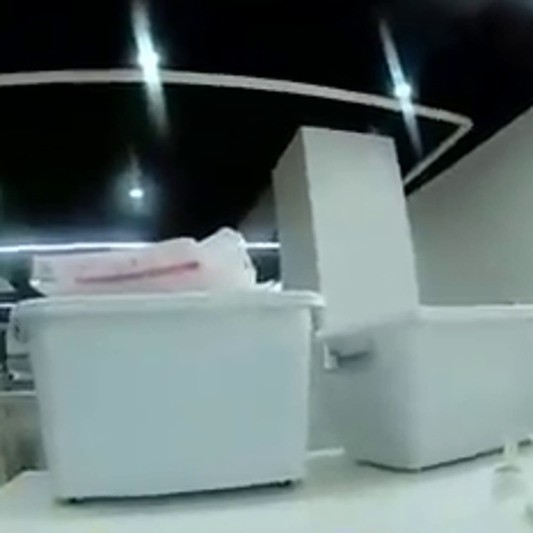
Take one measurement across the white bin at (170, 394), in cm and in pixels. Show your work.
Actual size ≈ 37.1 cm
Edge pixels: (40, 398), (307, 390)
Apparent size = √((307 - 40)² + (398 - 390)²) = 267 px
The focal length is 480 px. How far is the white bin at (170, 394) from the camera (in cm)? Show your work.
Distance = focal length · actual size / apparent size = 480 · 37.1 / 267 = 66.7 cm
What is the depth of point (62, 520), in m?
0.523
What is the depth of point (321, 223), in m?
3.038
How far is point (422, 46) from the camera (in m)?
2.560
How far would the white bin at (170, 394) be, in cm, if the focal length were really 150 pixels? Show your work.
Distance = focal length · actual size / apparent size = 150 · 37.1 / 267 = 20.8 cm
